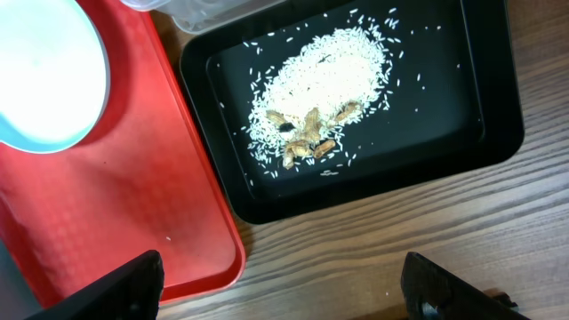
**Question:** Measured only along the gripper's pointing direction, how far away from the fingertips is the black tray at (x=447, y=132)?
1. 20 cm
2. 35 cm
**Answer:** 1

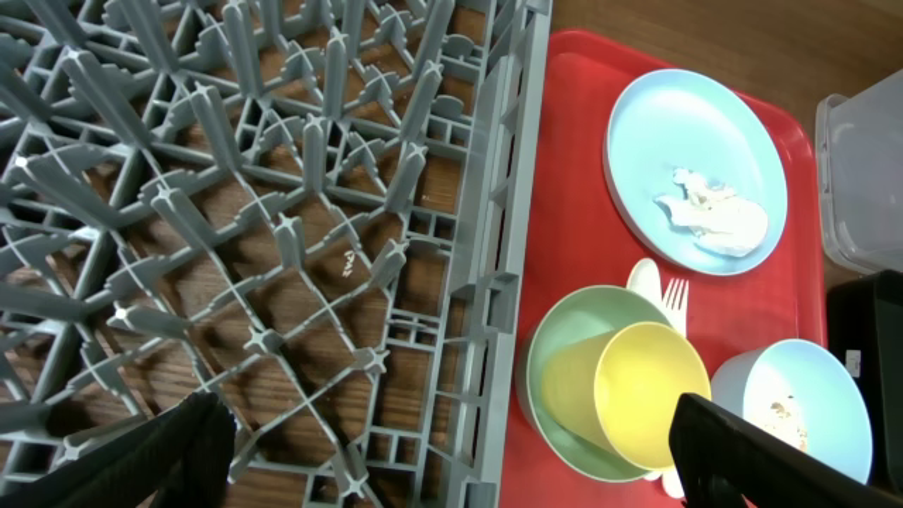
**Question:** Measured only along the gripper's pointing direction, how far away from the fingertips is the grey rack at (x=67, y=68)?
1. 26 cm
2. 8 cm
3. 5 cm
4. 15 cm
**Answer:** 4

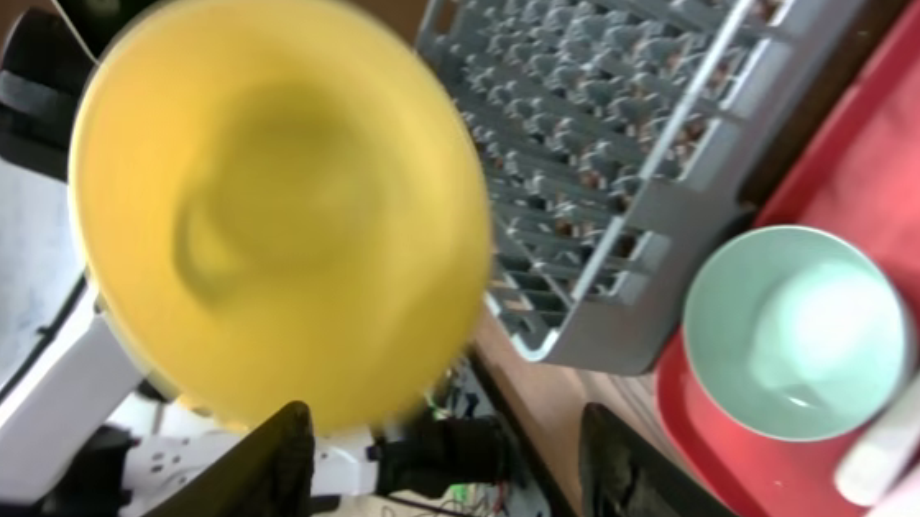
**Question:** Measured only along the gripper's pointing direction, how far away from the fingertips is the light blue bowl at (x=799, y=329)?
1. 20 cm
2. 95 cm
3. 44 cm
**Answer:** 1

